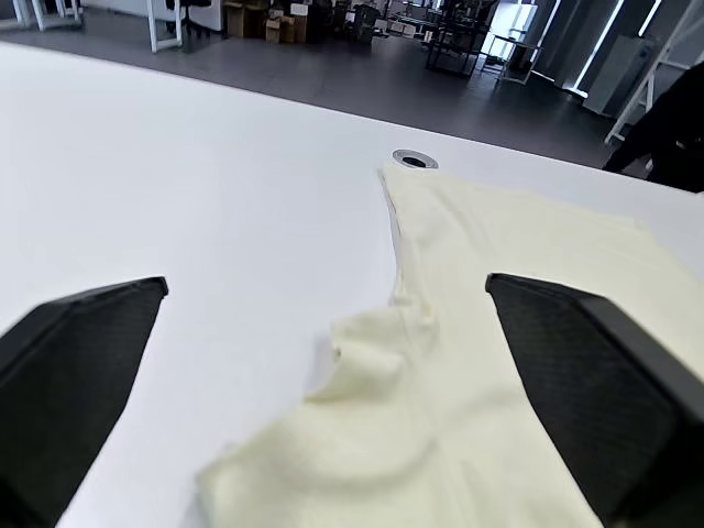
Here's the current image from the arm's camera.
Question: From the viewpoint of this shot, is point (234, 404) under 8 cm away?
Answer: Nope.

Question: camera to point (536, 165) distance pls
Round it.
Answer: Point (536, 165) sits 59 cm from the camera.

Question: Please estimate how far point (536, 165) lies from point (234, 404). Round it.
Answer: The actual distance between point (536, 165) and point (234, 404) is close to 64 cm.

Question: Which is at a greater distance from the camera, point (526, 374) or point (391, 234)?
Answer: Of point (526, 374) and point (391, 234), the one farther from the camera is point (391, 234).

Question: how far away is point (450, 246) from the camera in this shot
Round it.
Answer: From the lens, point (450, 246) is about 31 cm away.

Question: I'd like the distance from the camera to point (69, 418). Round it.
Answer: The estimated depth of point (69, 418) from the camera is 6 cm.

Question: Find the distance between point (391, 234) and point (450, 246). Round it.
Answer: The 3D distance between point (391, 234) and point (450, 246) comes to 6 cm.

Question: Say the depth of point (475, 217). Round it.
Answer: The depth of point (475, 217) is 37 cm.

